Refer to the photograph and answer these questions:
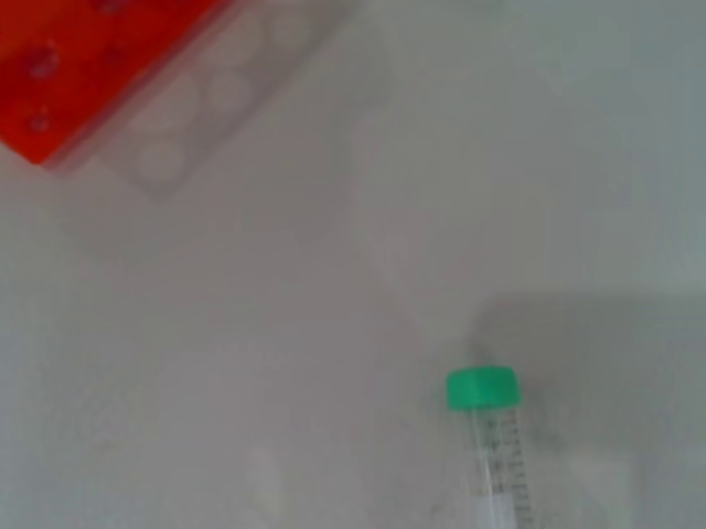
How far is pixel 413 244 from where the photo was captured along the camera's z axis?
10.35 inches

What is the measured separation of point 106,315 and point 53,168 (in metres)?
0.066

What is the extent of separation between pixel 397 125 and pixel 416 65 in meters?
0.031

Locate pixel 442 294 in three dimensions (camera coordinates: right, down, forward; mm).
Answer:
(32, 11, 257)

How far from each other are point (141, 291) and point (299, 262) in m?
0.060

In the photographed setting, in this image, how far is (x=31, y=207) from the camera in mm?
262

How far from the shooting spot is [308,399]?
0.796 feet

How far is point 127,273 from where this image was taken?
254mm

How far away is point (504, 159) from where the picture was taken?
27.7 cm

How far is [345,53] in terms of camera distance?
0.957 feet

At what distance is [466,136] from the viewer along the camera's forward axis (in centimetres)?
28.0

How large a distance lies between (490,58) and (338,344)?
144 mm

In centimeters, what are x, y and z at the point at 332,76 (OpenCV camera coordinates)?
(-1.2, -8.1, 28.7)

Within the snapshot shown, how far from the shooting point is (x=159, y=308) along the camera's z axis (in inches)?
9.87

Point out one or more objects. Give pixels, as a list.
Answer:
- rack (77, 66)
- tube (498, 451)
